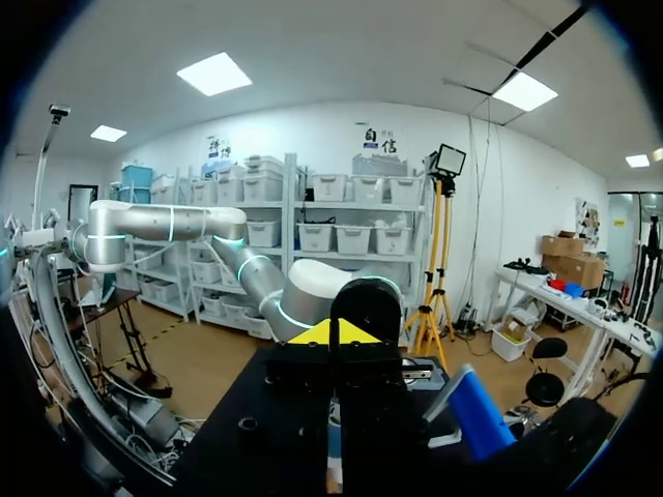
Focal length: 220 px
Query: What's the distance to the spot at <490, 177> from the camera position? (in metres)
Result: 2.11 meters
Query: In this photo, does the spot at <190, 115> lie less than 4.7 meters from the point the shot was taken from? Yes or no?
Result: Yes
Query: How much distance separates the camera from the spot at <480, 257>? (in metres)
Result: 2.23 meters
